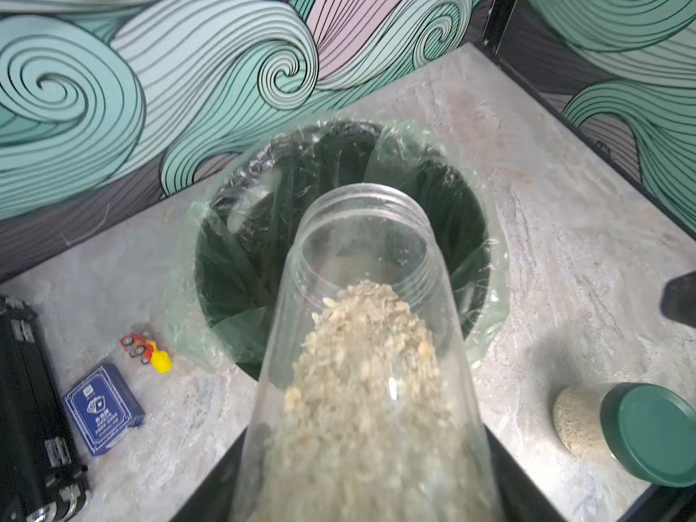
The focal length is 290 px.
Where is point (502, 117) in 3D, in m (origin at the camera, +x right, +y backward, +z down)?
(0.298, -0.553, -0.258)

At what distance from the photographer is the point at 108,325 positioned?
0.448 metres

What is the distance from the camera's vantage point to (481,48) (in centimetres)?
64.3

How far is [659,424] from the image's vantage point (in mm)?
258

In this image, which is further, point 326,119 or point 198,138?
point 198,138

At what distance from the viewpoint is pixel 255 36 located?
17.30 inches

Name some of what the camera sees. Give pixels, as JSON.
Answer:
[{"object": "oatmeal", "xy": [366, 384]}]

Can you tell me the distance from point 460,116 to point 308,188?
43.8cm

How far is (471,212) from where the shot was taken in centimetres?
20.6

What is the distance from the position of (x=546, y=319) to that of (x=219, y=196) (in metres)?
0.445

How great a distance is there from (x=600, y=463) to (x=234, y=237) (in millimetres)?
488

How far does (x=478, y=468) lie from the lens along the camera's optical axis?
69 mm

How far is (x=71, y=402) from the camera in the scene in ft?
1.282

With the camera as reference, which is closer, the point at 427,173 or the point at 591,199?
the point at 427,173

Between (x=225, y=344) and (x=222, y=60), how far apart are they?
17.15 inches

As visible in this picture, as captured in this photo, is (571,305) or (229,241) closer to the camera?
(229,241)

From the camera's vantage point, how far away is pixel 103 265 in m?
0.487

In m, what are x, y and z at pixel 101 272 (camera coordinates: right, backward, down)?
(-0.388, -0.482, 0.017)
